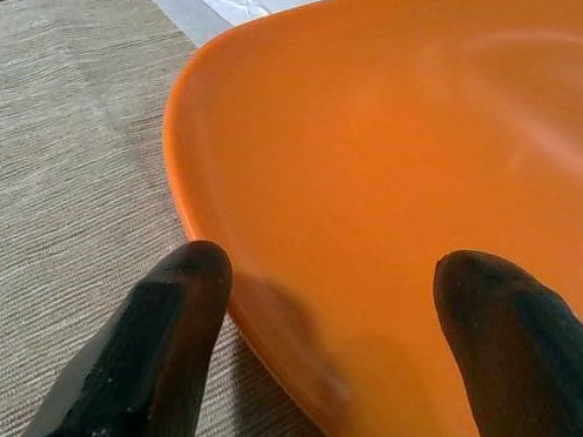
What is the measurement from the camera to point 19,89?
0.561 feet

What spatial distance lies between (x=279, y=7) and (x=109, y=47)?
8.3cm

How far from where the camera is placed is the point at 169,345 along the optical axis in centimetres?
6.7

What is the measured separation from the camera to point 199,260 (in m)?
0.10

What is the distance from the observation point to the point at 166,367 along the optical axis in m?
0.07

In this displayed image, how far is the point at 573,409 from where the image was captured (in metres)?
0.06

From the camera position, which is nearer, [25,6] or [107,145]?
[107,145]

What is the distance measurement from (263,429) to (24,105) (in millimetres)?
137

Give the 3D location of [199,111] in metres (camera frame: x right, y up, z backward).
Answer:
(-0.029, 0.034, -0.154)

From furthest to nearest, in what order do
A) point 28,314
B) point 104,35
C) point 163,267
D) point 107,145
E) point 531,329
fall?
point 104,35 > point 107,145 > point 28,314 > point 163,267 > point 531,329

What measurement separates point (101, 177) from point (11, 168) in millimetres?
29

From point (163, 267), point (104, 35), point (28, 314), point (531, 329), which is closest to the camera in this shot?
point (531, 329)

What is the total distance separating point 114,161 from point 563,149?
159 millimetres

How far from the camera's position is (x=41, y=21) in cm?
20.0

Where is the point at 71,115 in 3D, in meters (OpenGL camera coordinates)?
(-0.075, 0.035, -0.163)

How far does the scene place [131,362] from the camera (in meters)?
0.06

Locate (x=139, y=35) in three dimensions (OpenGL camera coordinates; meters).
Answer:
(-0.063, 0.075, -0.197)

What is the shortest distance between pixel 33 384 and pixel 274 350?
0.05 meters

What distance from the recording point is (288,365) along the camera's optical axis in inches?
4.14

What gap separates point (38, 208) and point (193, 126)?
5.1cm

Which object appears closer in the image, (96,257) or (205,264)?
(205,264)

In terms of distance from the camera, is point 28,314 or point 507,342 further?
point 28,314

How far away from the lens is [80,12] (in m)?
0.21
